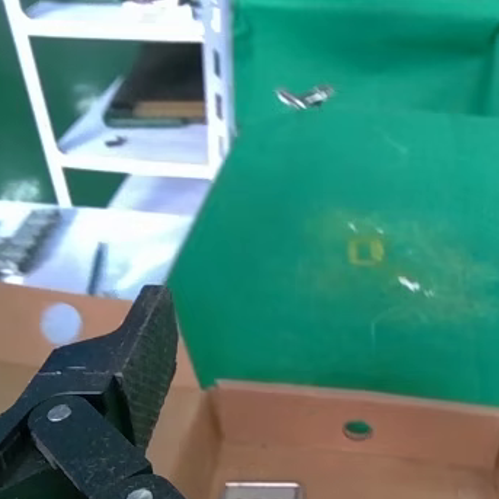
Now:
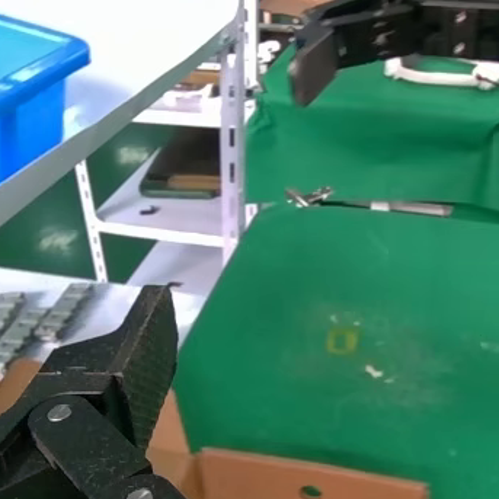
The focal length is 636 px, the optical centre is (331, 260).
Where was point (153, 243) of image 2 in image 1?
[124, 177]
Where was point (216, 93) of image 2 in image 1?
[186, 4]
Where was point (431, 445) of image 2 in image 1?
[492, 366]
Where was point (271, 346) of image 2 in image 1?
[282, 261]
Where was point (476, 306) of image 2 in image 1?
out of view
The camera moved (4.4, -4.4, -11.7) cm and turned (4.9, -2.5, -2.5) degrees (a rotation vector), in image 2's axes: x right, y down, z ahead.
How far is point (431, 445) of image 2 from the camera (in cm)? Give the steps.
In image 1: (492, 366)
Lens distortion: small
With the camera's turn undone = (492, 366) rotated by (-4.9, 2.5, 2.5) degrees = (519, 432)
Shift in x = 519 - 431 = 88 px
Pixels from centre = 519 - 331 = 188 px
Depth = (focal length * move right - pixels from centre * move ahead) / shift = (636 * 4.4 - 188 * (-11.7)) / 88 = (2798.4 - (-2199.6)) / 88 = 4998 / 88 = 56.8 cm
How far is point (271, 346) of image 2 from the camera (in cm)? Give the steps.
In image 1: (282, 261)
Lens distortion: small
With the camera's turn undone = (282, 261) rotated by (-4.9, 2.5, 2.5) degrees = (309, 314)
Shift in x = 309 - 271 = 38 px
Pixels from centre = 309 - 331 = -22 px
Depth = (focal length * move right - pixels from centre * move ahead) / shift = (636 * 4.4 - (-22) * (-11.7)) / 38 = (2798.4 - 257.4) / 38 = 2541 / 38 = 66.9 cm
